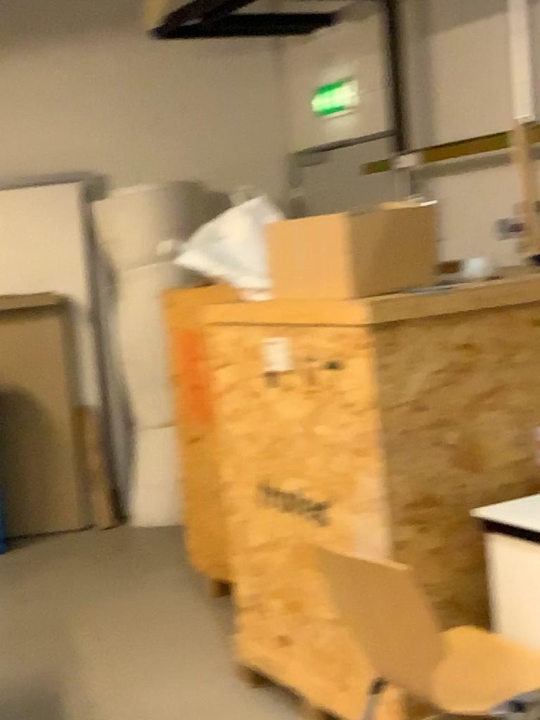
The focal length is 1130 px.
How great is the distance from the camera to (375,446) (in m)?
3.25

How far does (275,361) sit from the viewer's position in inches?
136

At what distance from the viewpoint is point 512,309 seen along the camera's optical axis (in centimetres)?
351

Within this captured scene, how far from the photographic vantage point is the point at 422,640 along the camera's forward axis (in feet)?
8.75

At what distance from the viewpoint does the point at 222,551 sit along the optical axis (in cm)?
406

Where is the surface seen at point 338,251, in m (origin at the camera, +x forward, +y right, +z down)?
(3.36, 0.20, -0.32)

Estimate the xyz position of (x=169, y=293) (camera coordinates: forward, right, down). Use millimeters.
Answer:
(3900, -348, -231)

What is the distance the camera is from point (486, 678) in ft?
9.23

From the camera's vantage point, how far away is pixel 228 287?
12.2 feet

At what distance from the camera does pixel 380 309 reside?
326 centimetres

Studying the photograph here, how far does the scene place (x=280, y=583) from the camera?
3.54 metres
